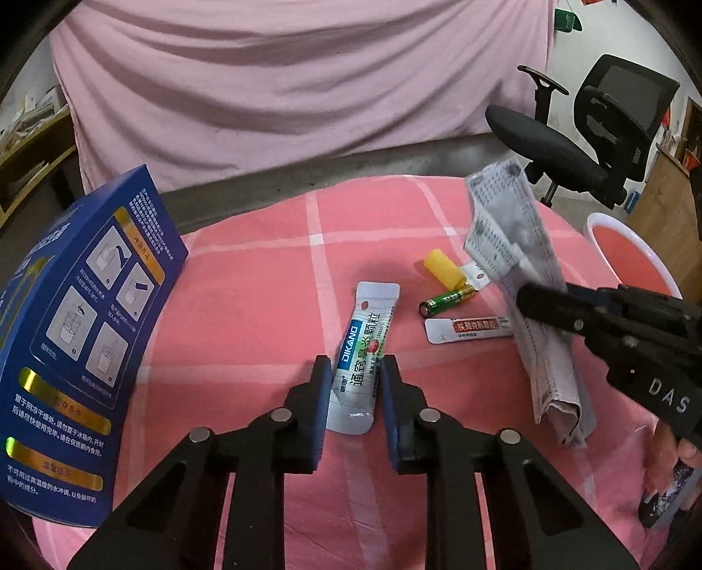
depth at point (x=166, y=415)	9 centimetres
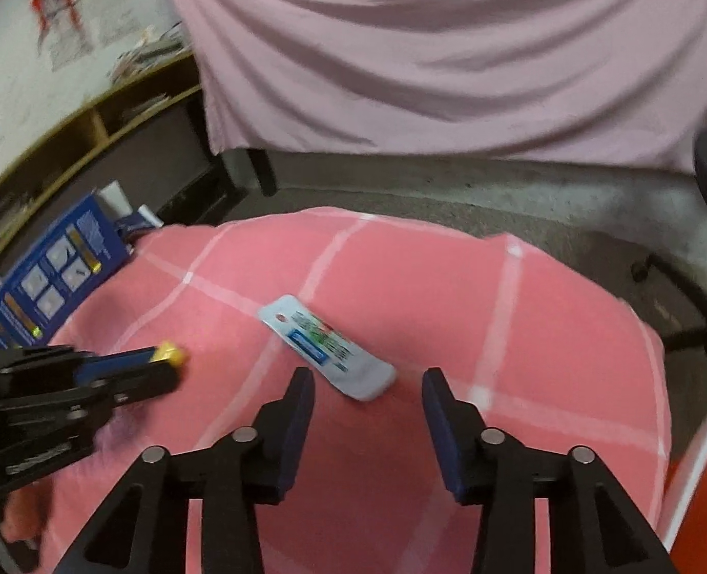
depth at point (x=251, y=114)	88 centimetres
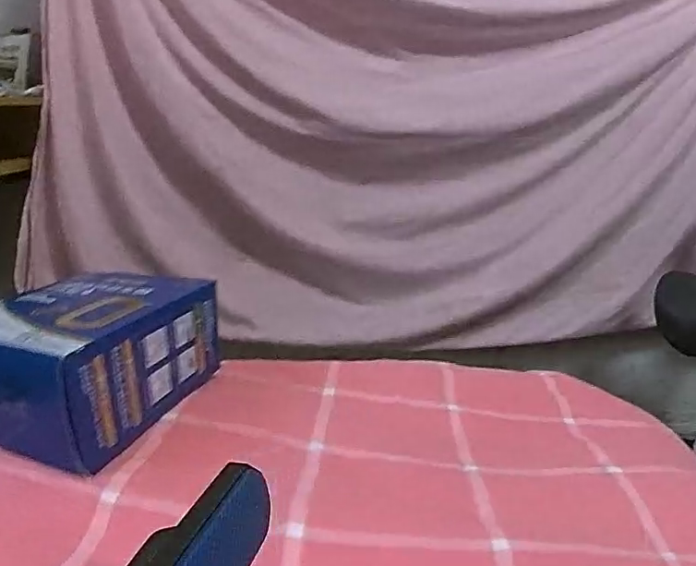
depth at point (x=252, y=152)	114 centimetres
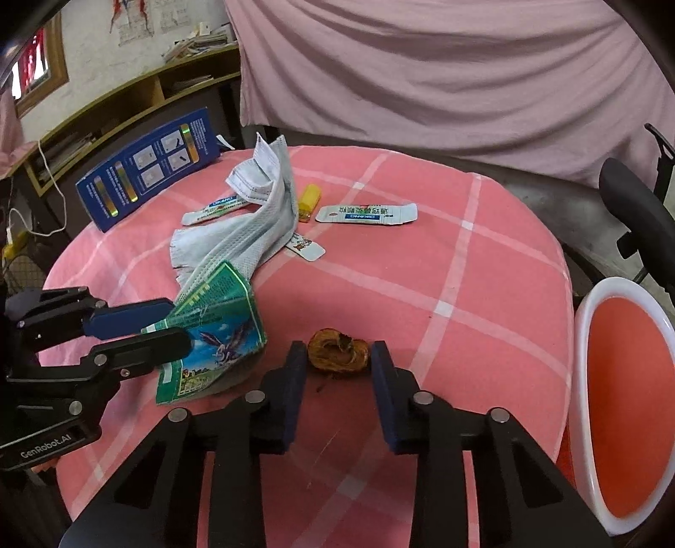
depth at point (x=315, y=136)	106 centimetres
